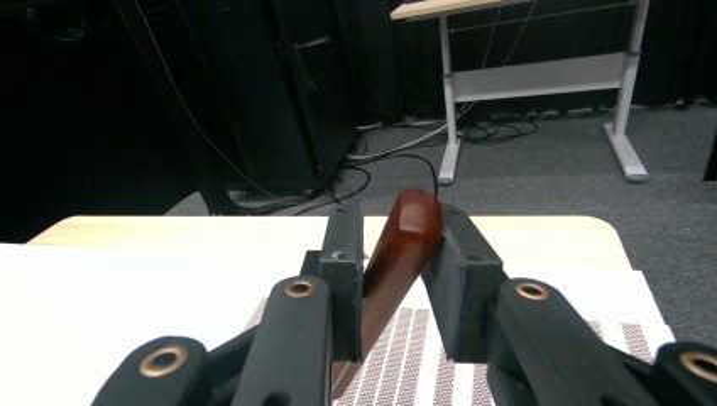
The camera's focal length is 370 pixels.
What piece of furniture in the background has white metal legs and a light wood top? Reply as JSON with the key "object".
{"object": "table"}
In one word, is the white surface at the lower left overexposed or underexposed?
Overexposed
Is the handle at (401, 246) at less than 0.04 m from the camera?
no
Checking: how far is the spot at (670, 54) from my camera right now in m?
1.80 m
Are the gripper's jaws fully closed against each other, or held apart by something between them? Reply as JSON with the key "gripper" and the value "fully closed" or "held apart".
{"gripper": "held apart"}
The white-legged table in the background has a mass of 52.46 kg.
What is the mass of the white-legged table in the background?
52.46 kg
Determine the distance from the spot at (306, 132) to the handle at (401, 246). [m]
1.55 m
Estimate the true distance between the spot at (305, 212) and the spot at (624, 54). [m]
1.53 m
